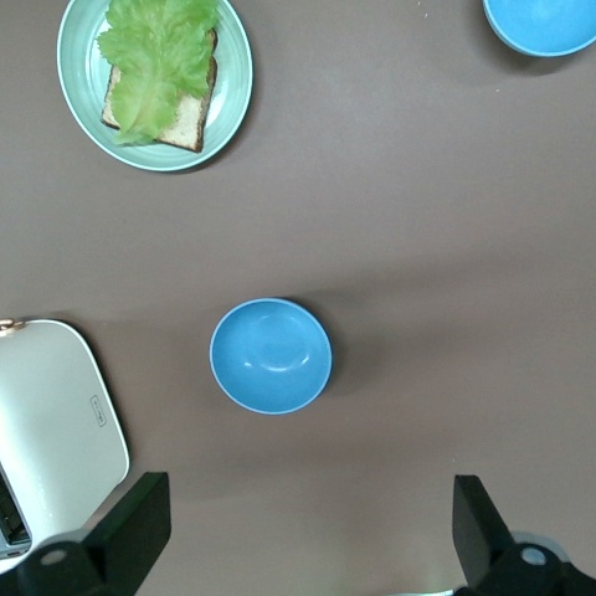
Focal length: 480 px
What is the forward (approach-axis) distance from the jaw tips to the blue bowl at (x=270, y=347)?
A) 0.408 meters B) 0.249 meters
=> A) 0.408 meters
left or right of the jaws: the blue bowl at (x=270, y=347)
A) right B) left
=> B) left
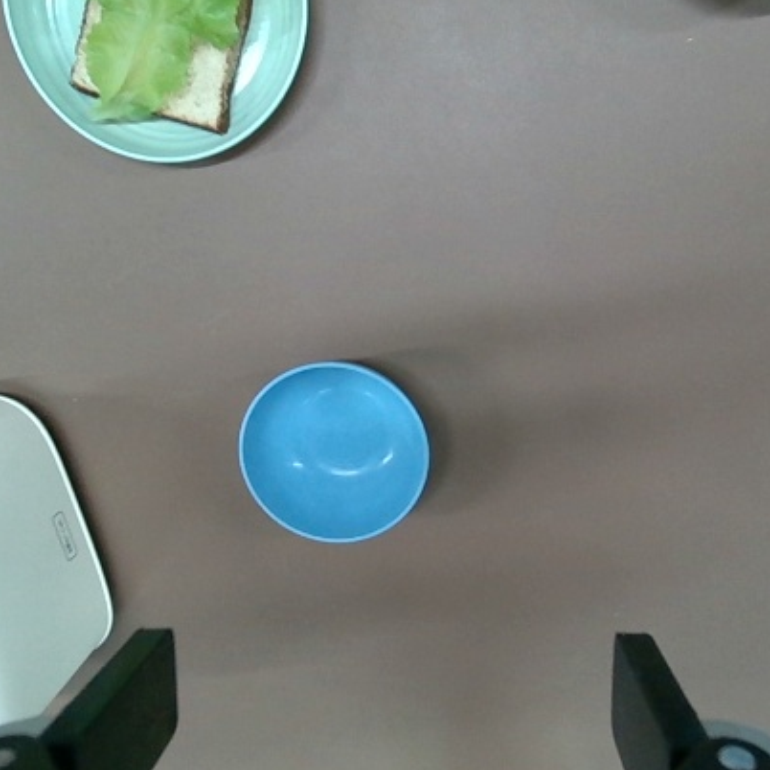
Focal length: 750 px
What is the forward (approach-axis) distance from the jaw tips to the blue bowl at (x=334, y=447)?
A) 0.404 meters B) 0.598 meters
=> A) 0.404 meters
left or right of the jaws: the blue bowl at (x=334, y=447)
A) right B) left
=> B) left
